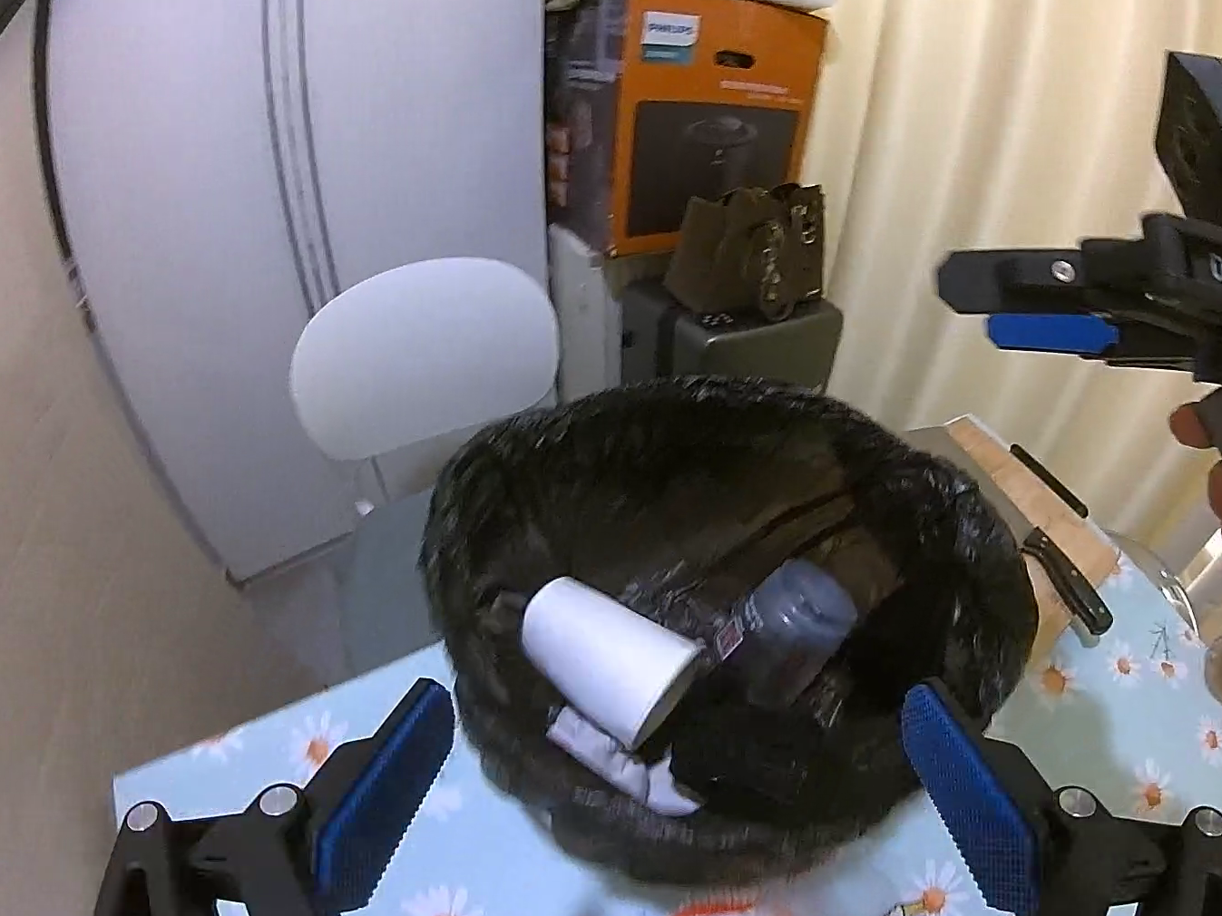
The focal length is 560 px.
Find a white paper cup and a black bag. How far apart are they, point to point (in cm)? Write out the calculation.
White paper cup: at (613, 664), depth ≈ 28.5 cm
Black bag: at (674, 492), depth ≈ 35.3 cm
Difference in the image plane ≈ 9.9 cm
Depth difference = 35.3 - 28.5 = 6.8 cm
Total distance = √(difference in the image plane² + depth difference²) = √(9.9² + 6.8²) = 12.0 cm
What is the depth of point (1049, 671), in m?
0.387
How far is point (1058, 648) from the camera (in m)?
0.404
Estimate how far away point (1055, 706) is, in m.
0.365
